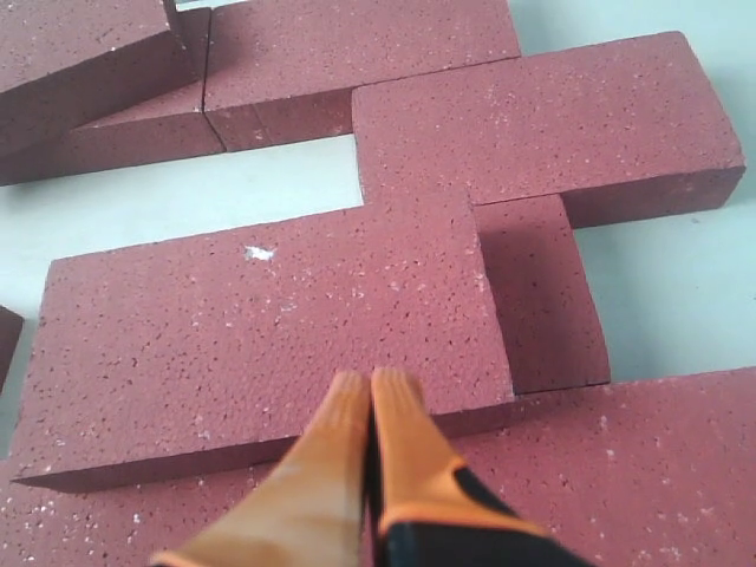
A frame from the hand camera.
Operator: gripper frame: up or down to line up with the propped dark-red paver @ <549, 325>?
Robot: It's down in the gripper's frame.
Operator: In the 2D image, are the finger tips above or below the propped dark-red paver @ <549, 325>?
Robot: In the 2D image, the finger tips are below the propped dark-red paver @ <549, 325>.
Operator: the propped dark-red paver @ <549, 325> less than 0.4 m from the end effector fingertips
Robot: Yes
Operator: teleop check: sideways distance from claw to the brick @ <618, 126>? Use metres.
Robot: 0.159 m to the right, roughly.
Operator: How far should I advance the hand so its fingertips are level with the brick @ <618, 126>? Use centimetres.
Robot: That'd be 27.9 cm.
